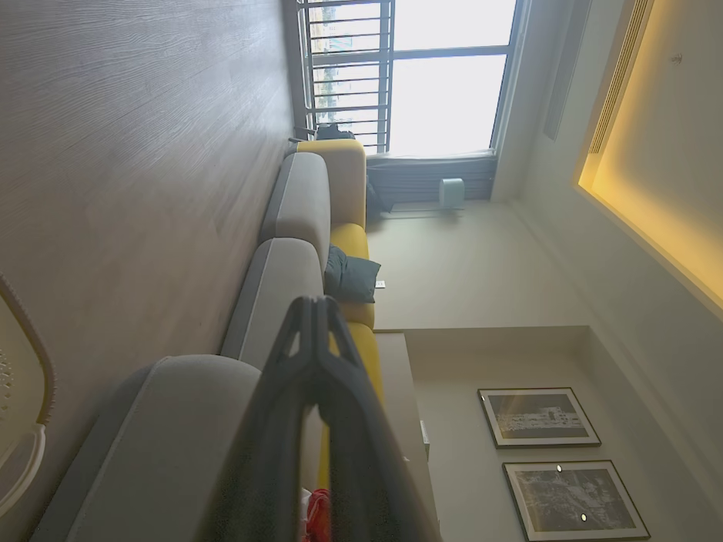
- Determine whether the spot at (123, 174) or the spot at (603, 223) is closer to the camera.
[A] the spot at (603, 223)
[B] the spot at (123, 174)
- B
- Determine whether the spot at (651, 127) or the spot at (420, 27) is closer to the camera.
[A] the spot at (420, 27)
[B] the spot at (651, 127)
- B
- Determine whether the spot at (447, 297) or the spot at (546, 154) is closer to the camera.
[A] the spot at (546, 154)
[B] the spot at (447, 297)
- B
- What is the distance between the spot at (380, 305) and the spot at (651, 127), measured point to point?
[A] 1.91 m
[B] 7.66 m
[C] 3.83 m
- A
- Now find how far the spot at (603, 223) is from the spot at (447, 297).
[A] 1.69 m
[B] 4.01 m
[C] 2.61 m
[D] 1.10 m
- D
